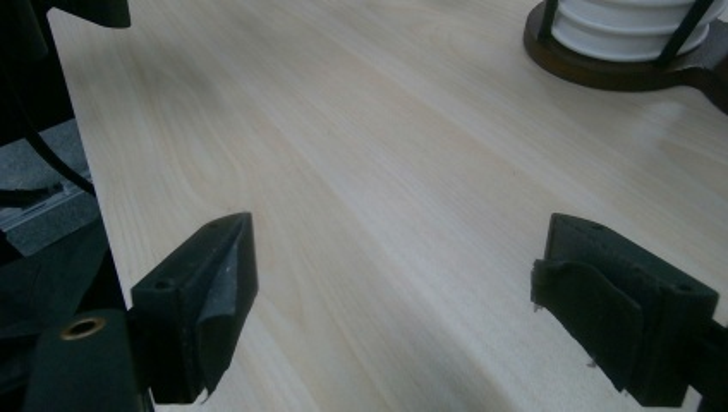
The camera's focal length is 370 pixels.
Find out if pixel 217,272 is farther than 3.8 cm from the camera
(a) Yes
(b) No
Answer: a
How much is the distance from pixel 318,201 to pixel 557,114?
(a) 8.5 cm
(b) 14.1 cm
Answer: b
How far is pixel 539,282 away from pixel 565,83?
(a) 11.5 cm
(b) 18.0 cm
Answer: b
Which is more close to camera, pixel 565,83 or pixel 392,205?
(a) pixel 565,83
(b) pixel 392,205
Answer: b
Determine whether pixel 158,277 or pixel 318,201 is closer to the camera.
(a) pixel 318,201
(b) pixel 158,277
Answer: b
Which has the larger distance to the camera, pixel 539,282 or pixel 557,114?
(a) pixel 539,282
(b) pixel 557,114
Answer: b
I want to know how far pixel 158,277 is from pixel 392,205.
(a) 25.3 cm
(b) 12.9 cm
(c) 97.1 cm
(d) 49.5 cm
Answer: b
